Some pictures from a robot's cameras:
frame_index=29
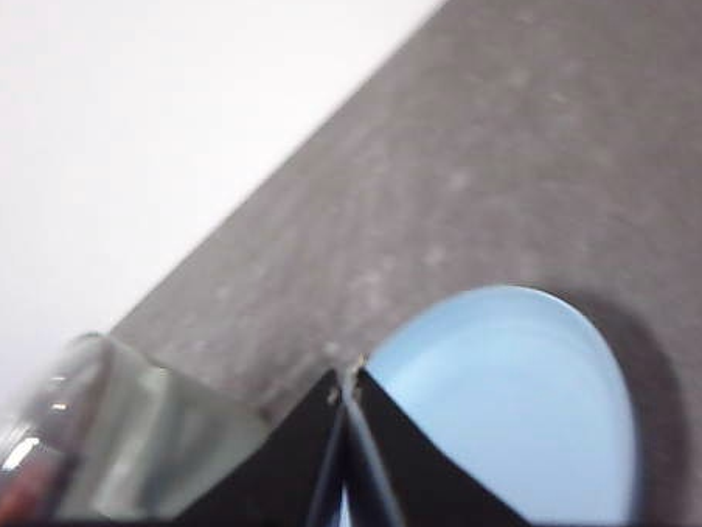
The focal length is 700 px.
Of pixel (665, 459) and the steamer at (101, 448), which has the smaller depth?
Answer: pixel (665, 459)
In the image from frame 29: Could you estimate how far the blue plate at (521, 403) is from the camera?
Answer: 12.4 inches
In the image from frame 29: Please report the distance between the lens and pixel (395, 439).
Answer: 4.0 inches
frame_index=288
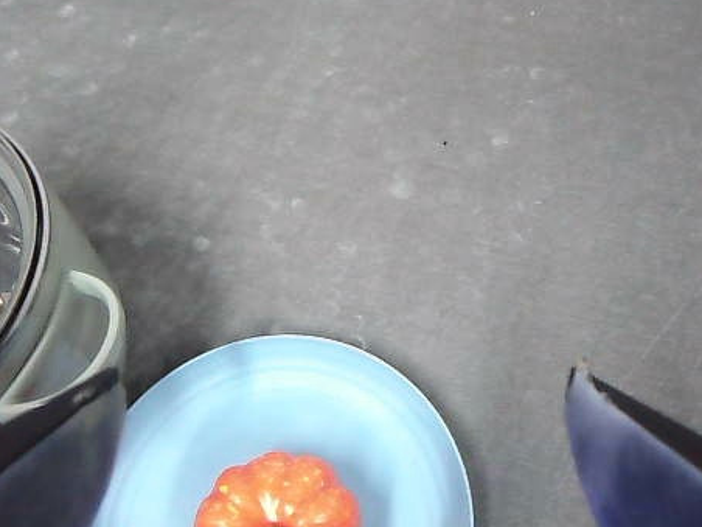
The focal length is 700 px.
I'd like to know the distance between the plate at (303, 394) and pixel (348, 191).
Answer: 6.3 inches
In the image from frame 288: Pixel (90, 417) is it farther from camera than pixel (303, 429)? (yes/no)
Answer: no
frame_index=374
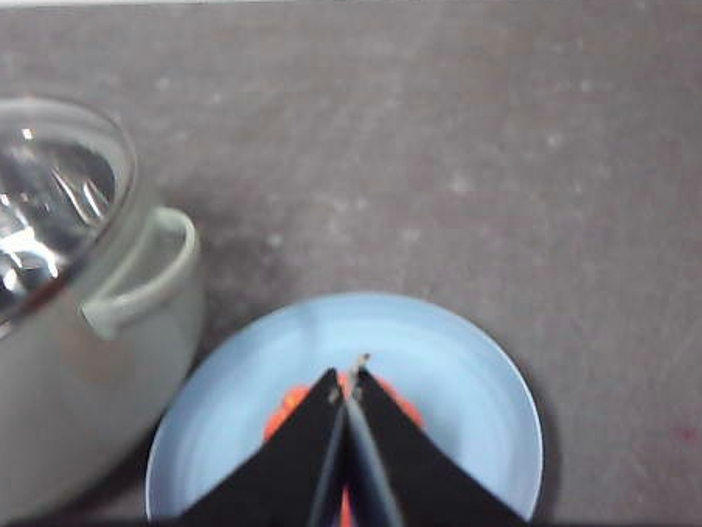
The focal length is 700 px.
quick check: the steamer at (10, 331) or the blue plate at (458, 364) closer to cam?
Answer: the steamer
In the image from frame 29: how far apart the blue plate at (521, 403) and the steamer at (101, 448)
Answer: 7.6 inches
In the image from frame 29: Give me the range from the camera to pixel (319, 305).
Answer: 21.6 inches
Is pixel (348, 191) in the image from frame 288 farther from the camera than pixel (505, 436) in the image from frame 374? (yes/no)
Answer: yes
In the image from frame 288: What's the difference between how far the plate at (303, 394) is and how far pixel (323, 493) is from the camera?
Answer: 3.2 inches
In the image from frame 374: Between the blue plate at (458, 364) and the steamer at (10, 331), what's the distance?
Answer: 9.1 inches
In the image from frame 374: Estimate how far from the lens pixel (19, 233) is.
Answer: 18.4 inches
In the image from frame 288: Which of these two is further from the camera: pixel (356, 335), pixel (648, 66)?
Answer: pixel (648, 66)
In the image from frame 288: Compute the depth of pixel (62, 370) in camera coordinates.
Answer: 12.2 inches
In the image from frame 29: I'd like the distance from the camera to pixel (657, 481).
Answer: 9.7 inches
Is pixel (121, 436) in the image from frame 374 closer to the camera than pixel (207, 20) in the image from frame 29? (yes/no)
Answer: yes
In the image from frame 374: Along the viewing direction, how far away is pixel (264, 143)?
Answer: 24.1 inches
